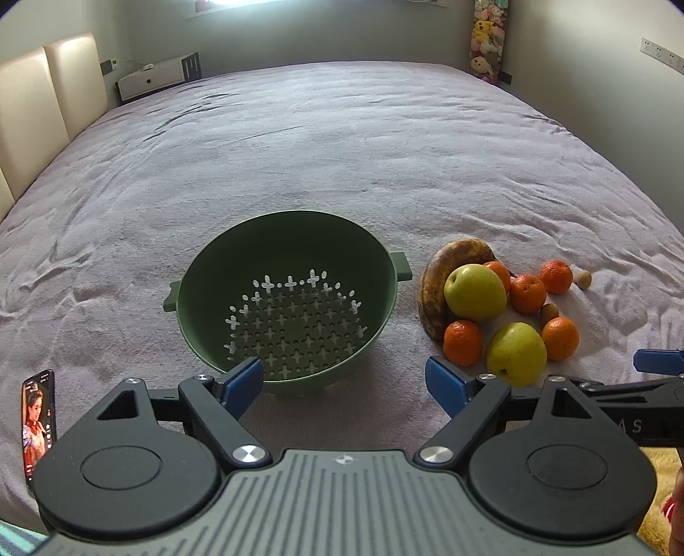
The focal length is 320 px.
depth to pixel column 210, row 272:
312 millimeters
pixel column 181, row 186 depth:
547 millimeters
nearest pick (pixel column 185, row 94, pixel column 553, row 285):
pixel column 553, row 285
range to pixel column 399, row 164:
563 millimeters
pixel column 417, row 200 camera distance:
483 millimeters
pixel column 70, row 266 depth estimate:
408 millimeters
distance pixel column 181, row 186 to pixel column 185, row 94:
943 millimeters
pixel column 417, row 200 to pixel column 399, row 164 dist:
123 millimeters
